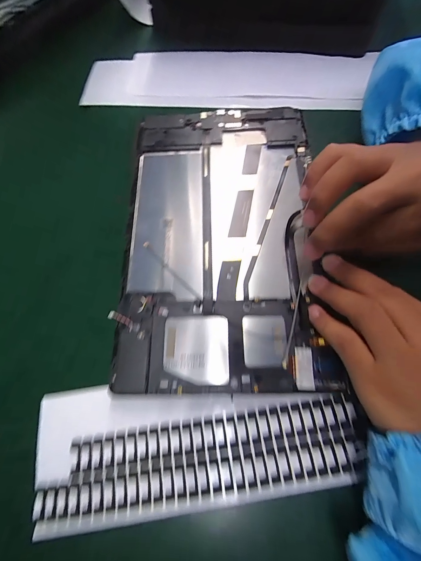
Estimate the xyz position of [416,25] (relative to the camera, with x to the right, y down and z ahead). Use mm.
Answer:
(246, -305, 327)

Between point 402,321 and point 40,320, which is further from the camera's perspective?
point 40,320

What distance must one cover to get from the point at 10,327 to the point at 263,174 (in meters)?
0.579

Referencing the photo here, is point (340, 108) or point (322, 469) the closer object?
point (322, 469)

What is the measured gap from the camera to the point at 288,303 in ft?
0.604

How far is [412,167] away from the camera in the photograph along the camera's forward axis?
0.146 metres

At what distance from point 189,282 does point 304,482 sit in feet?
0.459

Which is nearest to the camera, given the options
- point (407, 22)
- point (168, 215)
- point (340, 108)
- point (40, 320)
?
point (168, 215)

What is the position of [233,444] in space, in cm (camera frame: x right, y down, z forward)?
(1.4, 10.1, 16.9)

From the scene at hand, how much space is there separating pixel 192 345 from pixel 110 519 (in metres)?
0.108

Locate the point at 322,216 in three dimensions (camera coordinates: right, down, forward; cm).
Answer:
(6.7, -3.8, 16.3)

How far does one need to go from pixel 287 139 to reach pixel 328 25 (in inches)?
6.81

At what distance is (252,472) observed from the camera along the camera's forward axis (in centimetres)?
16.4

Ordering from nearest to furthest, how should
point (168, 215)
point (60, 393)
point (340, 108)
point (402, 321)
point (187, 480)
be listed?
point (402, 321) < point (187, 480) < point (60, 393) < point (168, 215) < point (340, 108)

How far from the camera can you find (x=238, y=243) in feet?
0.664

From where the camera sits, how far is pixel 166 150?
0.786 feet

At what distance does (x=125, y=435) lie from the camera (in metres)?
0.173

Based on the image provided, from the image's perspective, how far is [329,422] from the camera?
0.561 ft

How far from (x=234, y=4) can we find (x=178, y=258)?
28.6cm

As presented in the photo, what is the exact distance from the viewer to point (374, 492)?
0.443 ft

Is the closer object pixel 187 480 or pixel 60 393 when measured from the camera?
pixel 187 480

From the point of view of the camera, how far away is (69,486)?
164 millimetres

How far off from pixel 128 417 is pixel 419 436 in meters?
0.160
